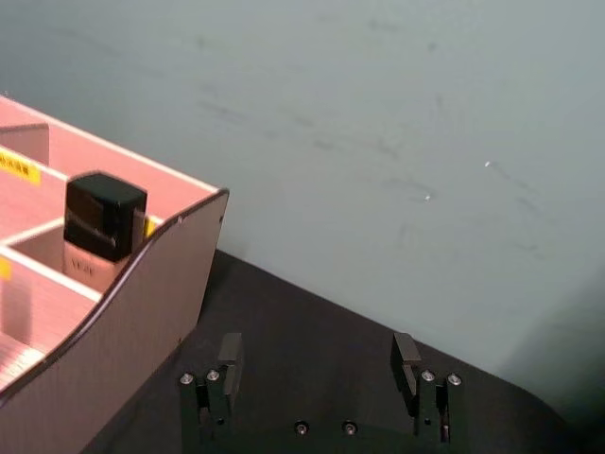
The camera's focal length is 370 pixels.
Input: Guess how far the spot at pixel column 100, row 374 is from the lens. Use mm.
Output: 206 millimeters
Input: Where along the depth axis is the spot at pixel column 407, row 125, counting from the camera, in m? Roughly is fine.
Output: 0.37 meters
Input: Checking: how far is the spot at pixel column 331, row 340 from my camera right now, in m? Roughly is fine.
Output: 0.38 meters
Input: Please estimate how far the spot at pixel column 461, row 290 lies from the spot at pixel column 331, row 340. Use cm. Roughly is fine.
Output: 16 centimeters
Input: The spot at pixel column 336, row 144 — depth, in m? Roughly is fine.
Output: 0.39 meters
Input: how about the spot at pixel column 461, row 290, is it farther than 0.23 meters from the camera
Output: yes
